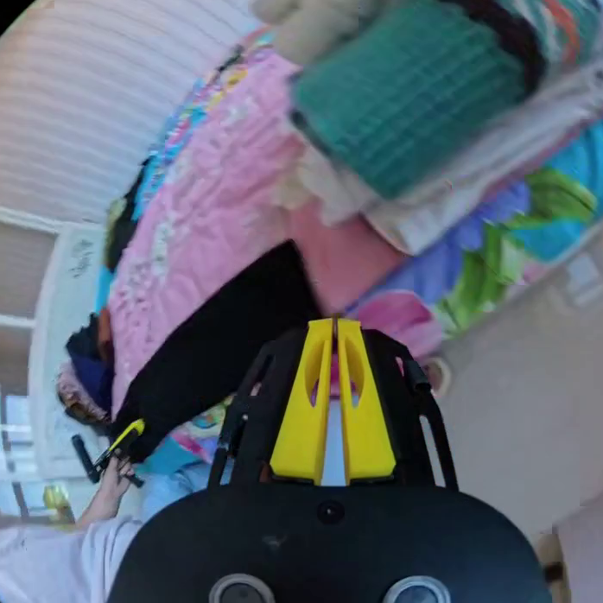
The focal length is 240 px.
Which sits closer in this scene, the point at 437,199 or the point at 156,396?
the point at 437,199

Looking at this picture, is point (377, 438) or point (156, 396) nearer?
point (377, 438)

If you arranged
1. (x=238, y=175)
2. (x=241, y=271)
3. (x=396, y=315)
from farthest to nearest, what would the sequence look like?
(x=238, y=175), (x=241, y=271), (x=396, y=315)

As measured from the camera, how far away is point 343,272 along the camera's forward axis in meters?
0.212

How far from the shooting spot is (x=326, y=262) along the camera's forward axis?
0.224 metres

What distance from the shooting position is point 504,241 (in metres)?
0.144

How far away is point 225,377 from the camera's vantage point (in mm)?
308

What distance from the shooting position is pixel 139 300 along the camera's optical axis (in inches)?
25.12

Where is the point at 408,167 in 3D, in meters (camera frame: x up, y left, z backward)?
(0.063, -0.047, -0.096)

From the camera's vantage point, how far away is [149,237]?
0.664m

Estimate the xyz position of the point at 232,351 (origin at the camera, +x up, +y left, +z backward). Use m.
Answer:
(-0.061, 0.087, -0.296)

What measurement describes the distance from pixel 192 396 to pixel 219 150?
18.99 inches

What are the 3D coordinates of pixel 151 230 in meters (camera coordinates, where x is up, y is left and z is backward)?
(0.222, 0.464, -0.665)

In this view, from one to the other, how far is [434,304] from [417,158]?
125 millimetres

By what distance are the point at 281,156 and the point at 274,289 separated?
19.0 centimetres

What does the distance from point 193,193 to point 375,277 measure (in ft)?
1.576

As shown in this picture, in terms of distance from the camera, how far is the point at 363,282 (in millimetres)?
199

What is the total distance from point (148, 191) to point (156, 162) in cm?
20.5

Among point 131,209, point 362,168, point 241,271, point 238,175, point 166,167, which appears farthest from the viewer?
point 131,209

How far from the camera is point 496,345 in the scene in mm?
523

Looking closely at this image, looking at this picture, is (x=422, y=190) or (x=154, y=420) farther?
(x=154, y=420)

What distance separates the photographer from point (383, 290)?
195 millimetres

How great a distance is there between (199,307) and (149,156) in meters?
1.392
